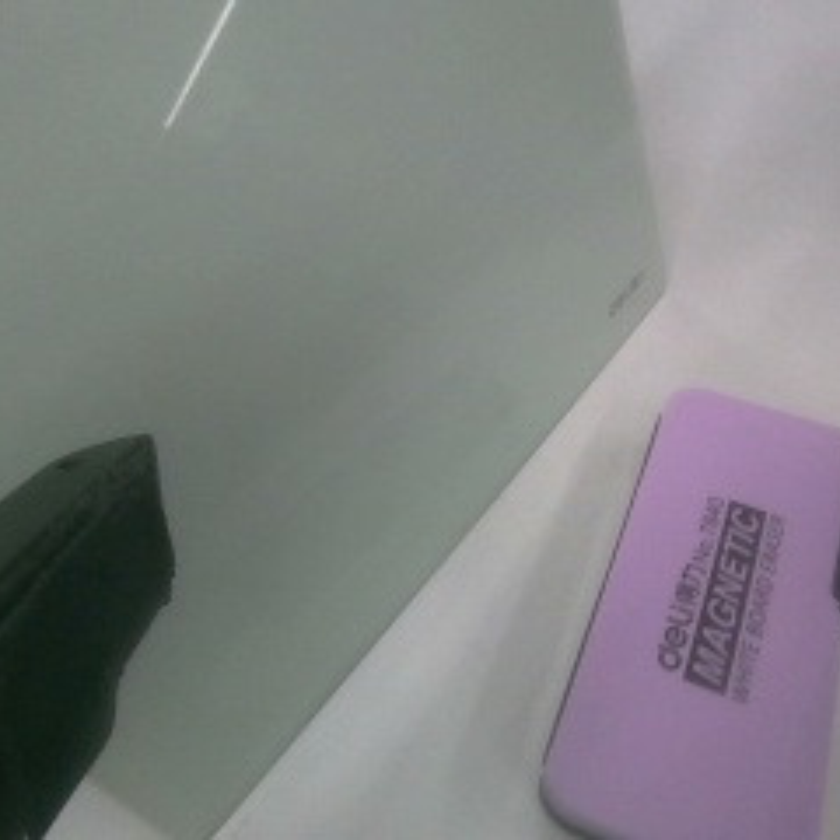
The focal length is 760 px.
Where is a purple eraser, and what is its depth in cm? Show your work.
Pixel: (687, 750)
Opposite edges: (598, 608), (837, 636)
Size in pixels = sqrt((837 - 598)**2 + (636 - 608)**2) = 241 px
Real size ~ 5.1 cm
Depth = focal length * real size / size in pixels = 760 * 5.1 / 241 = 16.1 cm
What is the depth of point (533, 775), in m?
0.174
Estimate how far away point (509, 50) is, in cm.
17.8
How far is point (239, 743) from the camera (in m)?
0.169
